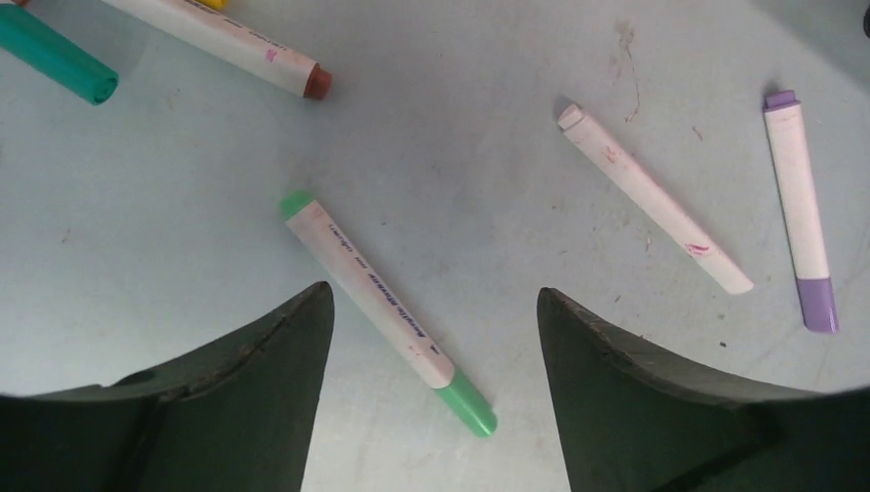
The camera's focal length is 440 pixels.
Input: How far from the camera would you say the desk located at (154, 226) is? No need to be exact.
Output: 0.15 m
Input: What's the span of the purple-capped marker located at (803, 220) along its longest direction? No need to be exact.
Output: 0.12 m
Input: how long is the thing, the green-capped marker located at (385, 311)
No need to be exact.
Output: 0.13 m
